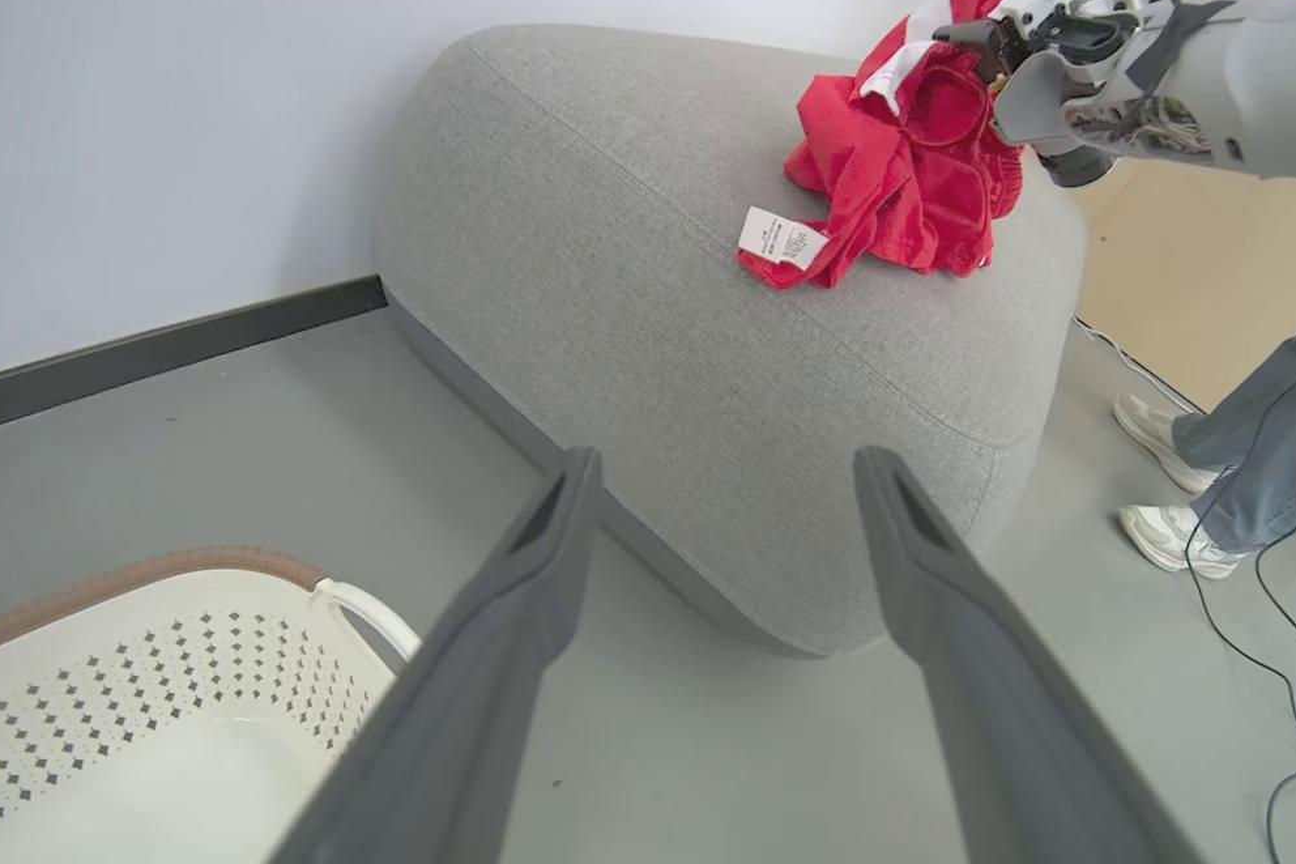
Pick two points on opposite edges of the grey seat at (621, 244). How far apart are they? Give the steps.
True size ~ 52.9 cm
Edges: (400, 112), (1026, 486)
Apparent size = sqrt((1026 - 400)**2 + (486 - 112)**2) = 729 px
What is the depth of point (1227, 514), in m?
0.998
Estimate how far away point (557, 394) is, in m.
0.481
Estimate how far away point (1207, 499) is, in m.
1.039
